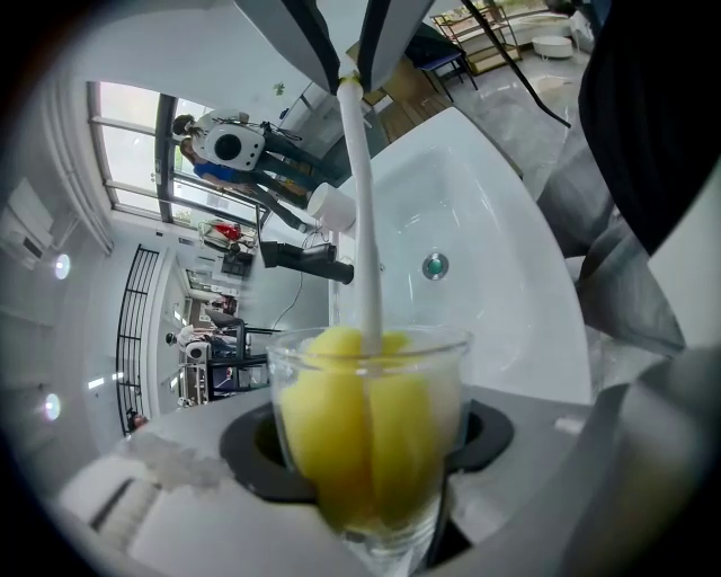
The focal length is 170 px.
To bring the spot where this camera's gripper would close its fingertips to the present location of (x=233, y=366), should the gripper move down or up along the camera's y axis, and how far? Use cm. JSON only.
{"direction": "down", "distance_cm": 62.4}

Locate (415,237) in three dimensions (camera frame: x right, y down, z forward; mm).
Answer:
(87, -100, 281)

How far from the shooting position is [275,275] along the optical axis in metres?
2.209

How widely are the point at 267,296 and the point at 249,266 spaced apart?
2538mm

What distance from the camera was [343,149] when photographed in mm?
1675

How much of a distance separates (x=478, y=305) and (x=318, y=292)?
4.073 feet

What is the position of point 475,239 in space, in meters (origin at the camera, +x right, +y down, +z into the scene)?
(0.160, -0.080, 0.214)

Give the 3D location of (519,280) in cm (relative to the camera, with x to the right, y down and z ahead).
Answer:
(19.5, -1.9, 17.0)

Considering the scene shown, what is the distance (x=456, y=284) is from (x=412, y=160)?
27.8cm

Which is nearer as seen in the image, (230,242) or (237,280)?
(230,242)

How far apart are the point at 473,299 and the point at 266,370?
2366 millimetres

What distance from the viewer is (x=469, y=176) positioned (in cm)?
22.0

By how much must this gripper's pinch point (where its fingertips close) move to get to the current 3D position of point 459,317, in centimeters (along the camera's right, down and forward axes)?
(12.3, -2.2, 10.9)

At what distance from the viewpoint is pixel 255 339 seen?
2563 mm

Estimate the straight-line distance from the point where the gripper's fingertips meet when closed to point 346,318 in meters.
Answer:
0.228

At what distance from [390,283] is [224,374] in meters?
2.460

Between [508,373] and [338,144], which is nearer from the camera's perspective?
[508,373]

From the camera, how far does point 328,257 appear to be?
0.689 feet

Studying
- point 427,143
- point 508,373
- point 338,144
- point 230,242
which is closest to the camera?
point 508,373

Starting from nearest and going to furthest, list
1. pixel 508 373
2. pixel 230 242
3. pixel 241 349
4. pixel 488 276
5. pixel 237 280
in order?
pixel 508 373 → pixel 488 276 → pixel 241 349 → pixel 230 242 → pixel 237 280

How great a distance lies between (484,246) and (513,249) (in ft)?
0.127

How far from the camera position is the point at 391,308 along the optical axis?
28.8cm

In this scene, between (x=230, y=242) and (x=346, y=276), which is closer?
(x=346, y=276)

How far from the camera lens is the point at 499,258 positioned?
0.625 ft

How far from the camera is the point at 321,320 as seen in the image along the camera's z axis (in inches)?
48.24

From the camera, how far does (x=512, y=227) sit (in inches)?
7.02

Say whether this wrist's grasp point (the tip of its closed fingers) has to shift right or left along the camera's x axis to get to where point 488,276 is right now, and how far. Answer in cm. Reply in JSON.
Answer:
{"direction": "right", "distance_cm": 15.8}
